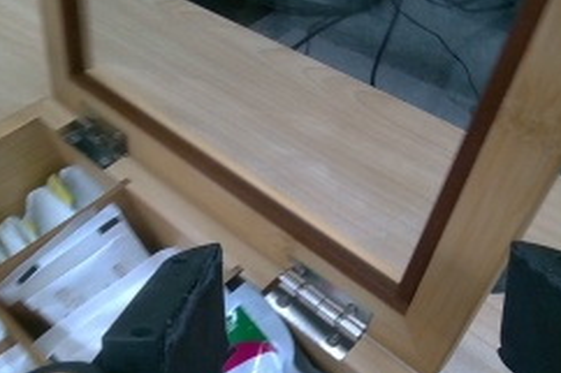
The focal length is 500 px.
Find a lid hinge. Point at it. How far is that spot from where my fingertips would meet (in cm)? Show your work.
Where the fingertips would meet: at (360, 279), depth ≈ 11.2 cm
Lid hinge: at (309, 304), depth ≈ 18.2 cm
Ahead = object depth - fingertip depth = 18.2 - 11.2 = 7.0 cm
Right of the fingertips ≈ -1.3 cm
Down from the fingertips ≈ 1.4 cm
Distance = √(ahead² + right² + down²) = √(7.0² + (-1.3)² + 1.4²) = 7.3 cm
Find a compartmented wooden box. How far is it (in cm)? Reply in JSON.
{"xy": [283, 165], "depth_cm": 32.4}
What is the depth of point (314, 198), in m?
0.31
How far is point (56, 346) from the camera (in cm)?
19.5
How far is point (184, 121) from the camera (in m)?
0.35
